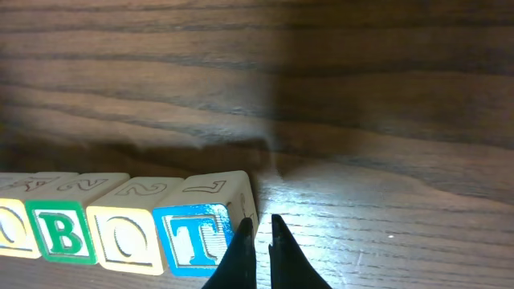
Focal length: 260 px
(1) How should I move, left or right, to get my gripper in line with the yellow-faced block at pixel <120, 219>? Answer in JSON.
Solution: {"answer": "left"}
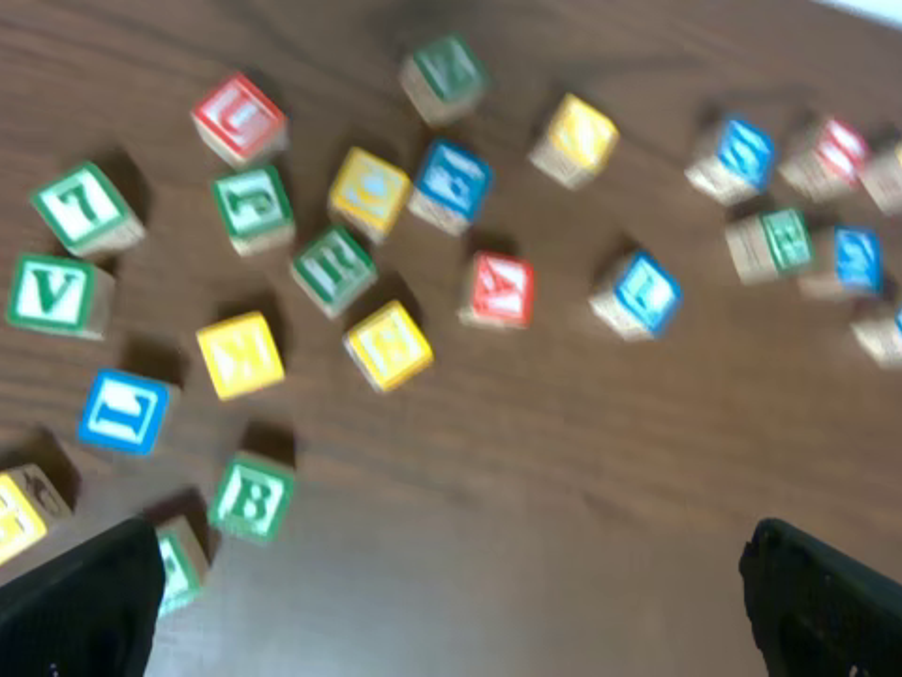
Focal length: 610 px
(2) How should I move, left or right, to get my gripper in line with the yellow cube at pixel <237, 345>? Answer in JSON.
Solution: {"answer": "left"}
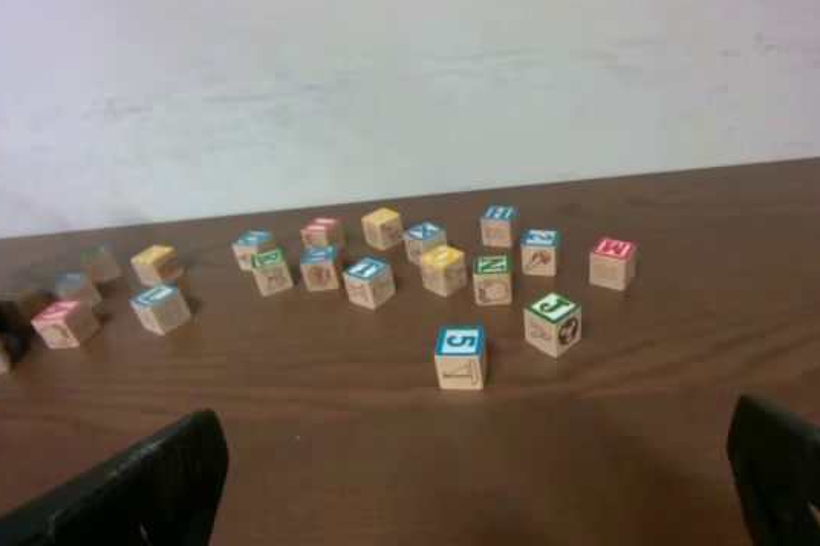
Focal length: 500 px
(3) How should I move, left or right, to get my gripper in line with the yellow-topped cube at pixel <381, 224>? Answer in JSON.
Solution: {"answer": "left"}
